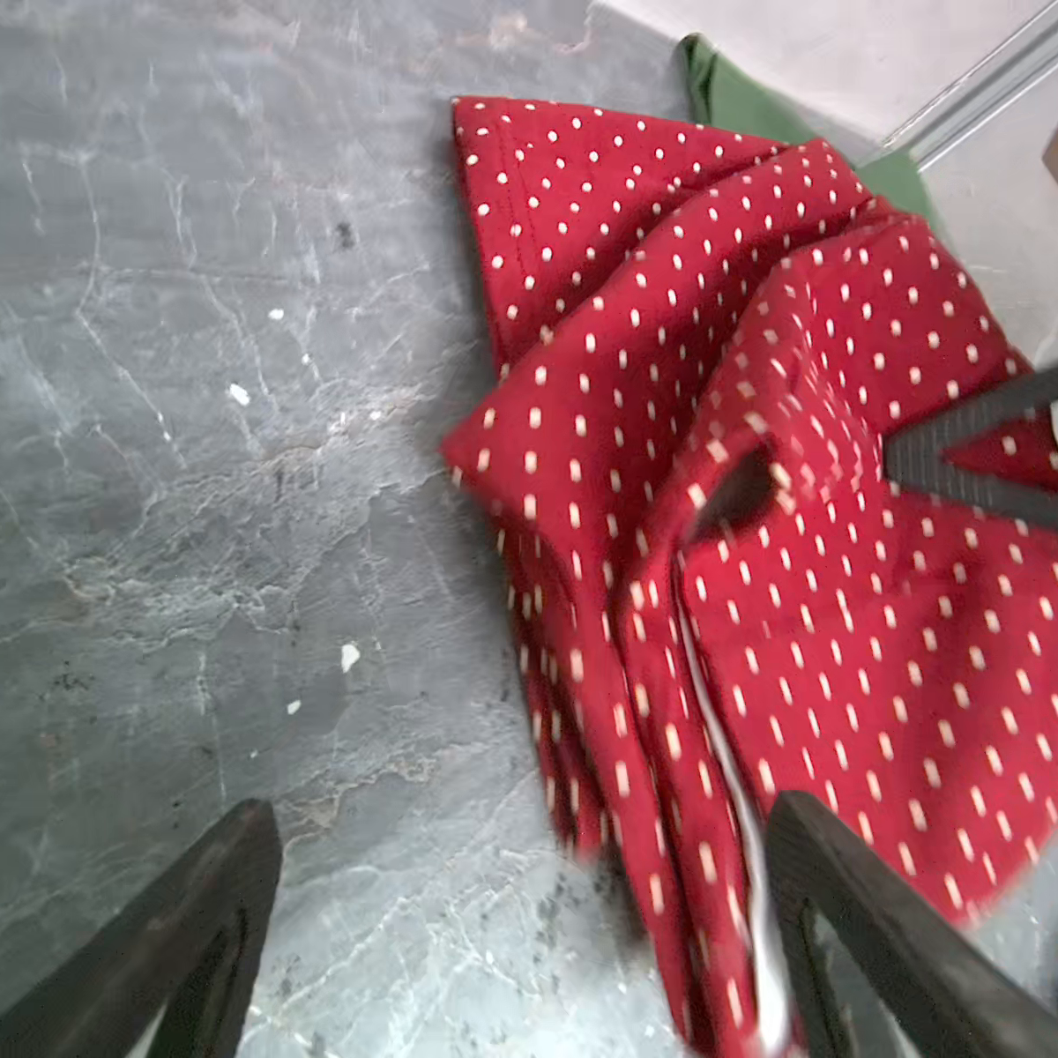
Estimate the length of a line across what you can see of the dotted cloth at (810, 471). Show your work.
Physical span ≈ 17.4 cm
Edge pixels: (515, 621), (1024, 363)
Apparent span = √((1024 − 515)² + (621 − 363)²) = 571 px
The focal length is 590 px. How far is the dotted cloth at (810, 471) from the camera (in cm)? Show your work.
Depth = focal length × physical span / apparent span = 590 × 17.4 / 571 = 18.0 cm
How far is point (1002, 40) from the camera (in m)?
0.517
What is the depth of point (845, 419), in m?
0.184
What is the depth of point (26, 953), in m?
0.104
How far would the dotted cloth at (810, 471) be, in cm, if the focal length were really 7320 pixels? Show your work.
Depth = focal length × physical span / apparent span = 7320 × 17.4 / 571 = 223.1 cm
